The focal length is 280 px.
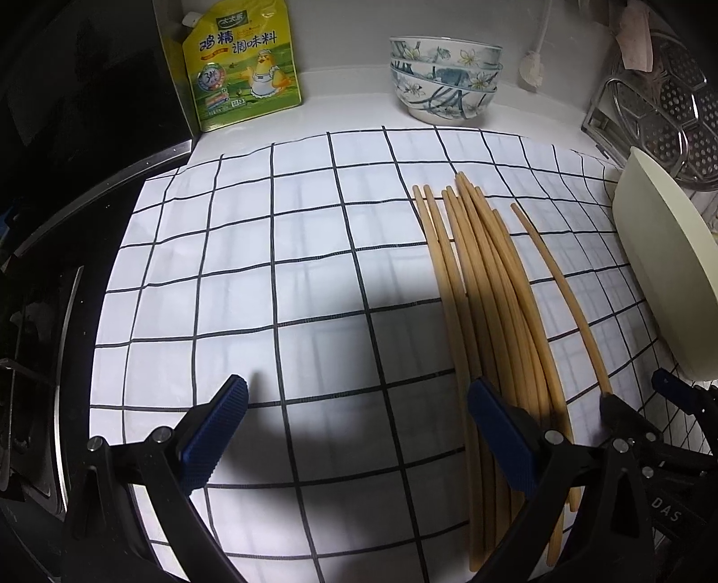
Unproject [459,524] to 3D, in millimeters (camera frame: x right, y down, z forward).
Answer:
(48, 105, 90)

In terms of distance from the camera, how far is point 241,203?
0.570ft

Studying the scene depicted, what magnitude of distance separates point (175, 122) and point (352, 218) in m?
0.241

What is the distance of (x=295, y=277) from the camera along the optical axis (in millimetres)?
150

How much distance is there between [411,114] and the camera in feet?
0.829

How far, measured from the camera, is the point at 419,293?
0.147 meters

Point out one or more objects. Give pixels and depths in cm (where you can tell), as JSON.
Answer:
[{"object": "dark grid", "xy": [269, 269], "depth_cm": 15.1}, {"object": "yellow seasoning pouch", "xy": [242, 63]}, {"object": "white worktop", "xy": [341, 106], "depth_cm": 26.6}]

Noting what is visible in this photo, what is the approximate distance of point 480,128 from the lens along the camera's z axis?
0.254 metres

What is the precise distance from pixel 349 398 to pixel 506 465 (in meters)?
0.075

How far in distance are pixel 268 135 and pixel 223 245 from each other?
154 millimetres

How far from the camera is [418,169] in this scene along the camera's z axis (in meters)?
0.193

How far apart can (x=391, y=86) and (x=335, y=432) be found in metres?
0.388

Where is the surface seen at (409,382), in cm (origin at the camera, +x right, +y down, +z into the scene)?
(2.4, 3.9, 12.5)

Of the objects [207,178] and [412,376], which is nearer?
[412,376]

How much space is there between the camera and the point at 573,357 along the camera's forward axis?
0.421ft

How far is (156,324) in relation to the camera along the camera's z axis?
5.11 inches

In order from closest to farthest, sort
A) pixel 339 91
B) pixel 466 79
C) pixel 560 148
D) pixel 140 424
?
pixel 140 424 → pixel 466 79 → pixel 560 148 → pixel 339 91

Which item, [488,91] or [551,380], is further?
[488,91]
